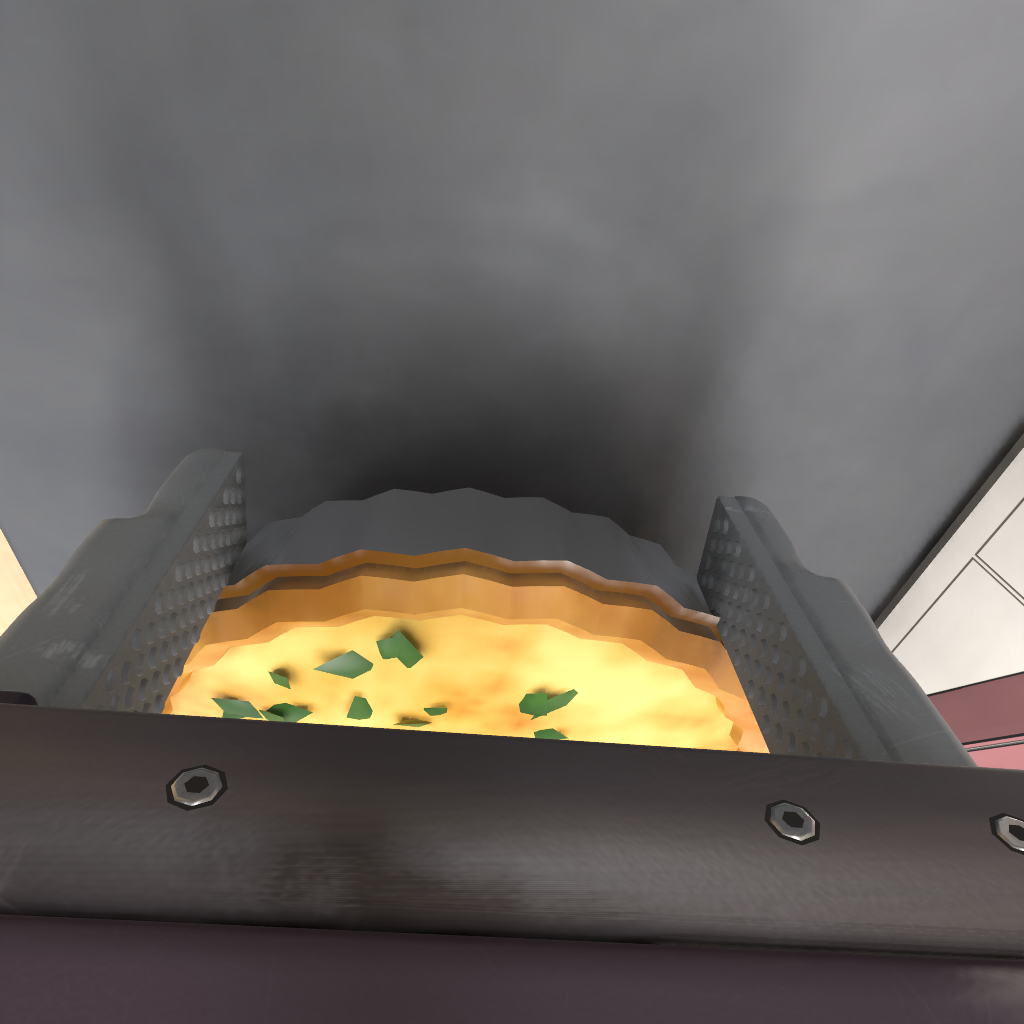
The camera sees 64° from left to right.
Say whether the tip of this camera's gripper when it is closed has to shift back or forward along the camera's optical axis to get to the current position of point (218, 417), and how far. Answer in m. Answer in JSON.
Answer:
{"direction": "forward", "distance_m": 0.024}

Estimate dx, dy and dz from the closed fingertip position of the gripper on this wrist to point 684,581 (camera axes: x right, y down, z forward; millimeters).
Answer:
(41, 13, 2)

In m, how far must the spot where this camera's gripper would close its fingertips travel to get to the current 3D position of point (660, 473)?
0.057

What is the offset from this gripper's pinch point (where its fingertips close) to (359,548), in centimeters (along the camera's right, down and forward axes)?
(-2.1, 0.5, -1.9)

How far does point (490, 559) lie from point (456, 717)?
0.049m

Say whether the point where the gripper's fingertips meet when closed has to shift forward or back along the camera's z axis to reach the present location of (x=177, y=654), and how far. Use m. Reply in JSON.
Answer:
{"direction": "back", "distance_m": 0.038}

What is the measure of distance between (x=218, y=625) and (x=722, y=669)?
9.4cm

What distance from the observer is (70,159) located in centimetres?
14.3

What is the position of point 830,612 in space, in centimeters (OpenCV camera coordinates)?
(4.9, 1.5, 12.6)

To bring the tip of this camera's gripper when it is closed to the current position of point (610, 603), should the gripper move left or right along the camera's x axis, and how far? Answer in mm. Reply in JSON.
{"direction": "right", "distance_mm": 23}

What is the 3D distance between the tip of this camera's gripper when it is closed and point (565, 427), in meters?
0.038

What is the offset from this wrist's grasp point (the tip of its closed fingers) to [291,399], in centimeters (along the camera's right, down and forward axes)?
(-4.3, -2.6, 2.0)

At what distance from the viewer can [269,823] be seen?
0.214 feet

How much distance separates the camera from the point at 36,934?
0.055m

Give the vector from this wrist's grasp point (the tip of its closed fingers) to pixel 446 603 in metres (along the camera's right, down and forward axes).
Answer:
(-0.005, 0.014, -0.025)

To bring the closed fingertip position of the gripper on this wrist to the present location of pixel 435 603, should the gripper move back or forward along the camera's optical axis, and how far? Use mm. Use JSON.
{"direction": "back", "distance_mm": 24}

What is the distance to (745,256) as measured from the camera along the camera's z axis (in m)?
0.156

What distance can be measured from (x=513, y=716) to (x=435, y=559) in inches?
1.95

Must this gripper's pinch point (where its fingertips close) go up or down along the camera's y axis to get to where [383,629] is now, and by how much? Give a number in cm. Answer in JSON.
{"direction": "down", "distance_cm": 2.0}

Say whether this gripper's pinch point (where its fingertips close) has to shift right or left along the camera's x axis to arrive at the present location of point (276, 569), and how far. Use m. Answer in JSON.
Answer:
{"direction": "left", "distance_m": 0.035}
